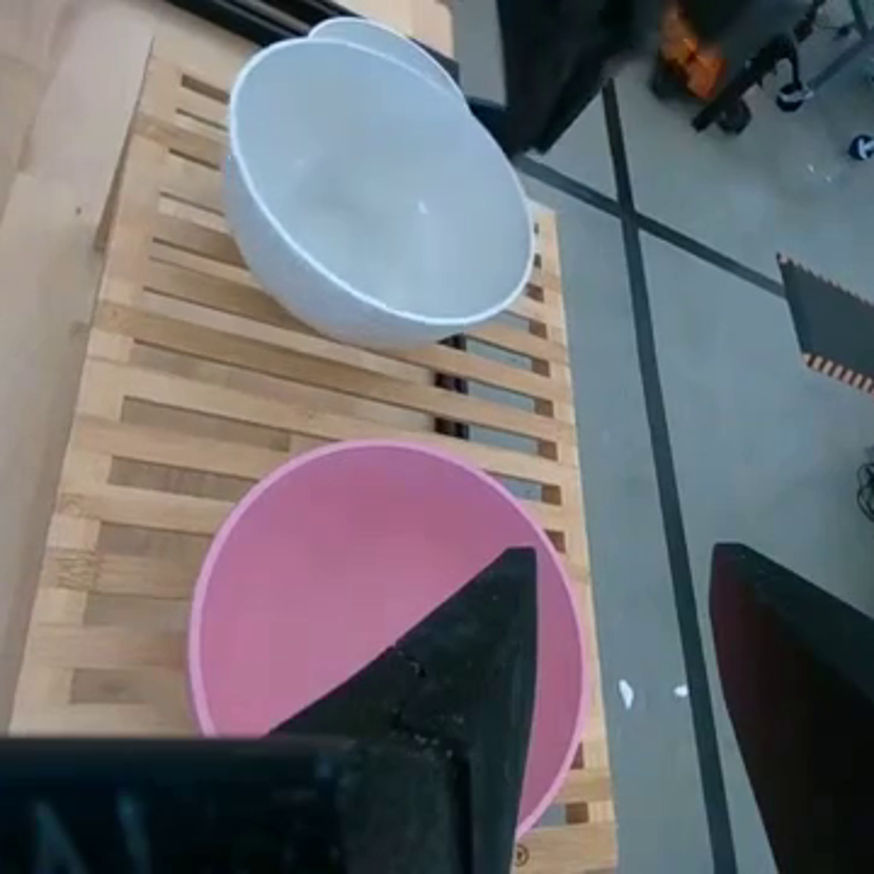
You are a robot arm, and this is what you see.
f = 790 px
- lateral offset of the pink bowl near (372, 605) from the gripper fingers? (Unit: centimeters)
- 8.0 centimeters left.
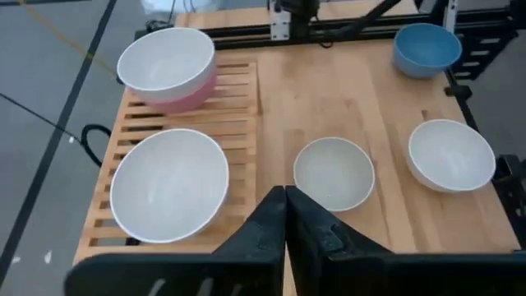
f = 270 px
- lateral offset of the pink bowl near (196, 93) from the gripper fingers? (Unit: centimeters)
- 11.5 centimeters left.
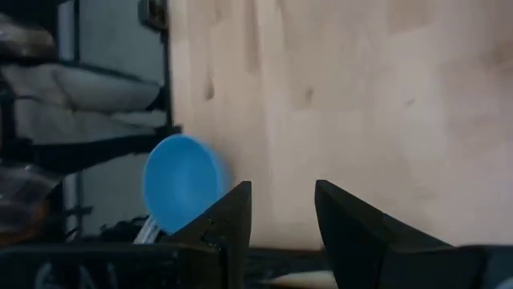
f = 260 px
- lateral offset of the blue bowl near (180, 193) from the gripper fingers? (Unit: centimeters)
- 14.4 centimeters left.
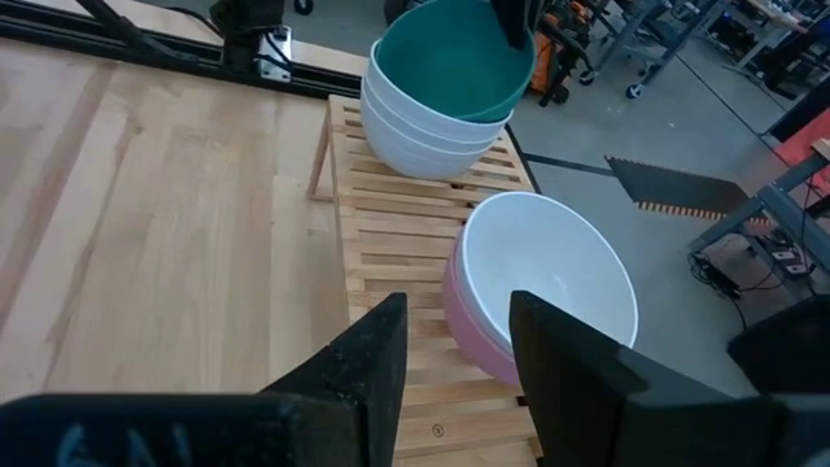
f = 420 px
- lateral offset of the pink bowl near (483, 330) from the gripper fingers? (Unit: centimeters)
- 3.2 centimeters right.
